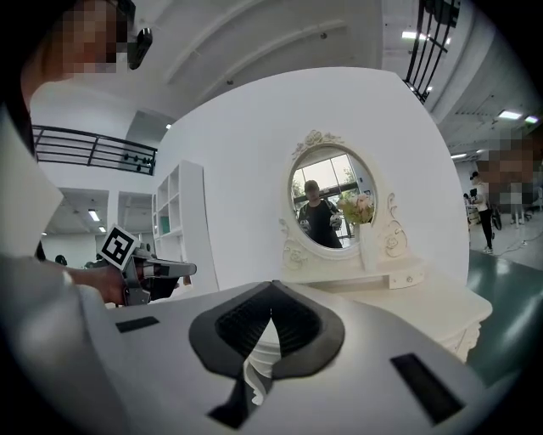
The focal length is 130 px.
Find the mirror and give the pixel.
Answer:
(331,199)

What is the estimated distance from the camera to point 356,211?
48.9 centimetres

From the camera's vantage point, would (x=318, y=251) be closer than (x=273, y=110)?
Yes

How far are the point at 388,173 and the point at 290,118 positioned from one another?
680 millimetres

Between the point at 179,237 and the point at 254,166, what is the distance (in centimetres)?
133.9

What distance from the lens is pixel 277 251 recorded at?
0.793m

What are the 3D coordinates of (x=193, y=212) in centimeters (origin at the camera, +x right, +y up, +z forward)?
(-69.4, 4.9, 101.8)

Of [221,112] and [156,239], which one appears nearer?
[221,112]

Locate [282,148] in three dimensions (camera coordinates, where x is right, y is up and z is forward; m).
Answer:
(0.068, 0.450, 0.763)

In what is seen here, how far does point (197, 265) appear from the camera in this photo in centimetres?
94.9

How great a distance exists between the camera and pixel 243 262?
36.31 inches

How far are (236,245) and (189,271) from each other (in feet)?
2.440

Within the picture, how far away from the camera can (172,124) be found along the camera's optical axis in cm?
192.1

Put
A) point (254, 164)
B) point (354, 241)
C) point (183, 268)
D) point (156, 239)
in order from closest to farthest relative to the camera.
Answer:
point (183, 268), point (354, 241), point (254, 164), point (156, 239)

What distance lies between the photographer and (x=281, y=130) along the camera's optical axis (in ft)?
2.512

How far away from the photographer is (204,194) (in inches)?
45.60

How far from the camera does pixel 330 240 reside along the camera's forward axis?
64.4 centimetres

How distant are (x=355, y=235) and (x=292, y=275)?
41.2 cm
